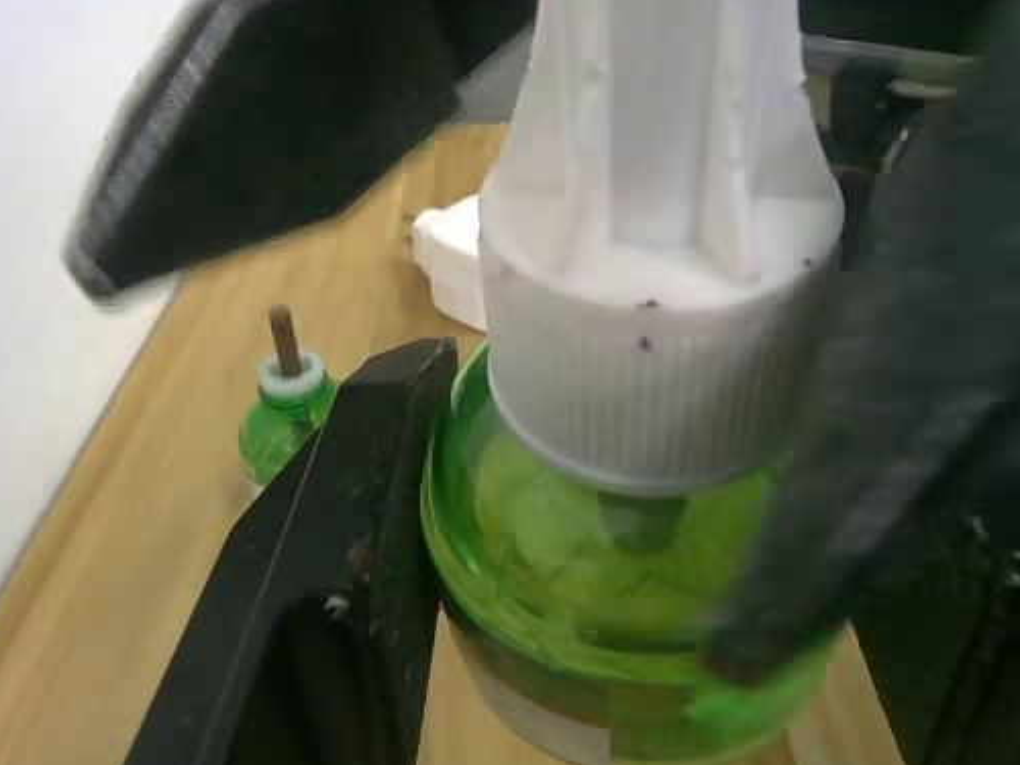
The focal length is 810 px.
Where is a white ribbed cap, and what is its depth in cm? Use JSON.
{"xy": [661, 202], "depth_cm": 5.5}
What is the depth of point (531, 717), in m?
0.071
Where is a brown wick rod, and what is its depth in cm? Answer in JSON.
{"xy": [282, 323], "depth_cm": 26.0}
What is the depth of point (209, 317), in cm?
37.8
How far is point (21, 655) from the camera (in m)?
0.242
